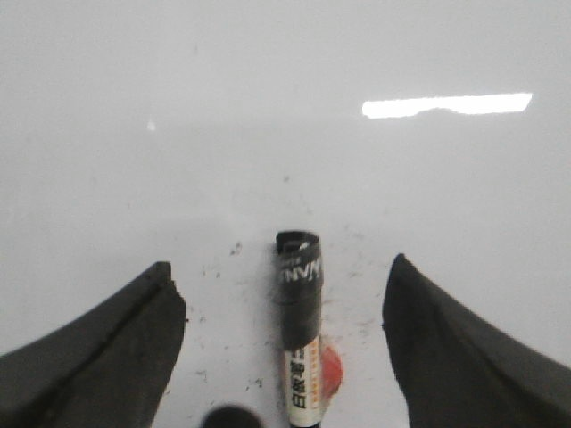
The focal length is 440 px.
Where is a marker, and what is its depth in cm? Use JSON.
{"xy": [300, 275], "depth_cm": 18.4}
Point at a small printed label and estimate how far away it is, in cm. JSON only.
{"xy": [302, 361], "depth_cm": 19.4}
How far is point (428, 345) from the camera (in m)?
0.090
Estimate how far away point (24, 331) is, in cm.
23.2
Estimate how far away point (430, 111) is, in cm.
19.3
